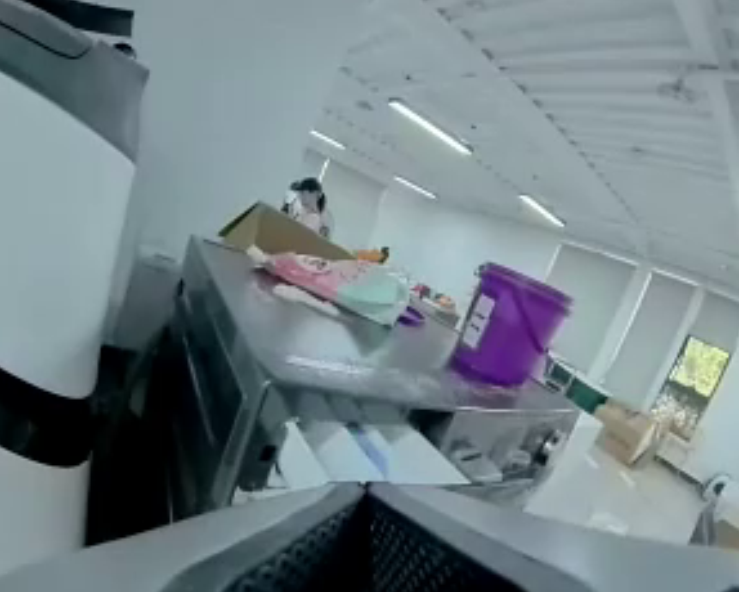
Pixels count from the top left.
Question: depth of the spot at pixel [608, 490]
Use centimetres.
Answer: 298.1 centimetres.

Question: The spot at pixel [117, 335] is how far from the camera (centimetres)?
Answer: 116.0 centimetres.

Question: Roughly how much farther back than the spot at pixel [222, 286] is the spot at pixel [655, 86] (centimetres)?
Answer: 144.4 centimetres.

Question: What's the camera depth reading for the spot at pixel [583, 245] (centimetres)?
Answer: 507.8 centimetres.

Question: Distance of the spot at pixel [266, 516] from the lens (centimetres)?
Answer: 8.7 centimetres.

